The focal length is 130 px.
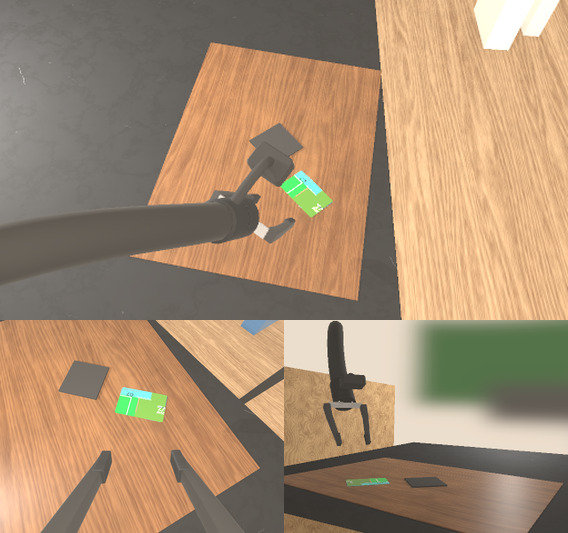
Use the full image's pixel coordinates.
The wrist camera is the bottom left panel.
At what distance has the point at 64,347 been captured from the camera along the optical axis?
0.891 feet

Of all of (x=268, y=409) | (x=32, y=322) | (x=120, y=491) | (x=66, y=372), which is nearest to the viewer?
(x=120, y=491)

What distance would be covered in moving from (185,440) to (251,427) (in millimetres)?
118

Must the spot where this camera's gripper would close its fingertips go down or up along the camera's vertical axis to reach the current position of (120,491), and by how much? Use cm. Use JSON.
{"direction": "down", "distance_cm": 6.4}

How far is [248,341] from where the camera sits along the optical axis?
4.805ft

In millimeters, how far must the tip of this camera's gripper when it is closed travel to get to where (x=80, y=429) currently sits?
135

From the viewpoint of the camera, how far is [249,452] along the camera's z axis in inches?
8.00

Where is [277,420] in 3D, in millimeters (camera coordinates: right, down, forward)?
(1235, -51, 1156)

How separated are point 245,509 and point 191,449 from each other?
106 mm

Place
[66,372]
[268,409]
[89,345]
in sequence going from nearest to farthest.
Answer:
[66,372]
[89,345]
[268,409]

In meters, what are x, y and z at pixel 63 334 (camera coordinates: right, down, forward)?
(-0.175, -0.205, 0.284)

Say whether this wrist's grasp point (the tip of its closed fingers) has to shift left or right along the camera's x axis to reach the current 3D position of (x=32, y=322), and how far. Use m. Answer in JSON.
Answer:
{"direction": "left", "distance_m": 0.255}

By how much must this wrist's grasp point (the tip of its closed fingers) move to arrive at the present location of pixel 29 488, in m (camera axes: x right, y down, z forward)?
(-0.164, 0.059, 0.055)

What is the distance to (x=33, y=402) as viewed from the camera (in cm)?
23.0

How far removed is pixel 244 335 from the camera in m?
1.49

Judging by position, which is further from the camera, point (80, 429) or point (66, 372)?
point (66, 372)

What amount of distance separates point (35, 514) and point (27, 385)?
0.22 metres

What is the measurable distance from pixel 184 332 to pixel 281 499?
72.33 inches

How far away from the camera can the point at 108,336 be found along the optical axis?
0.28m

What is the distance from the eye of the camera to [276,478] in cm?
19.1

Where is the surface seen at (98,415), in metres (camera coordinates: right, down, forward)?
(-0.076, -0.019, 0.222)

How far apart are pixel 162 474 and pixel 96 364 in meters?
0.24

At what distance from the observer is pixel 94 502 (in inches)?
7.09

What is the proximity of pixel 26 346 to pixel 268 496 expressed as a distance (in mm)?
520

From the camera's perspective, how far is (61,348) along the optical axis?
27.1 centimetres

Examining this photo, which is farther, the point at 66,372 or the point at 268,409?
the point at 268,409

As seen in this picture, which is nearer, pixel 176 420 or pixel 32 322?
pixel 176 420
